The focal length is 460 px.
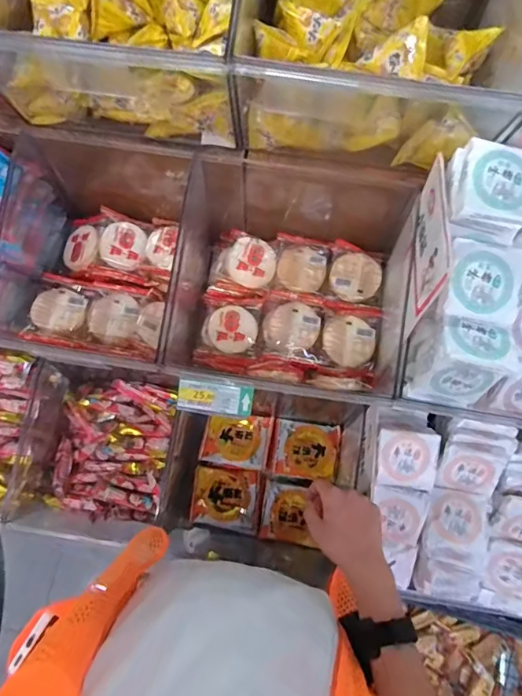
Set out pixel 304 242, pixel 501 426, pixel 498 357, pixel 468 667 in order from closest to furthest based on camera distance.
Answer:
pixel 498 357
pixel 501 426
pixel 304 242
pixel 468 667

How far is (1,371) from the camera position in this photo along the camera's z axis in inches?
30.51

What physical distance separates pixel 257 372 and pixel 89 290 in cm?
28.7

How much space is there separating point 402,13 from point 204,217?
0.367 meters

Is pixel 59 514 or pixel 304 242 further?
pixel 59 514

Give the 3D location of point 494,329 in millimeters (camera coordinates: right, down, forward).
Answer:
(263, -21, 523)

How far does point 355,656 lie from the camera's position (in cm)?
49.9

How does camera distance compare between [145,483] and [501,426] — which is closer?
[501,426]

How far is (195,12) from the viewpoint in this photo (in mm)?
539

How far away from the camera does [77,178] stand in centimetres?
76.9

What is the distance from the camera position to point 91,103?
0.554 metres

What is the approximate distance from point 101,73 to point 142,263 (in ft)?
0.847

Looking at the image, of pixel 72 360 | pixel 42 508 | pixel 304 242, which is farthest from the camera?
pixel 42 508

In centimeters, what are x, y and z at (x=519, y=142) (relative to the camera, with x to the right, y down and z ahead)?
(28.6, -22.7, 51.4)

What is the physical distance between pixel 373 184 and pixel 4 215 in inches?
19.46

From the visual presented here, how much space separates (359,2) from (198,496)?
813 millimetres

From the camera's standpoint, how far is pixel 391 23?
0.577 m

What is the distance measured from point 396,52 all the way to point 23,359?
2.318 ft

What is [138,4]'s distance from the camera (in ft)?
1.915

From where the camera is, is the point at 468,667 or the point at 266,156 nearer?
the point at 266,156

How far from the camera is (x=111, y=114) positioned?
1.907 feet

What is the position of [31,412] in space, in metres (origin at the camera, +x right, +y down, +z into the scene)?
(-0.365, 0.102, 0.740)

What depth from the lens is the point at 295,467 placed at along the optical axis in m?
0.879
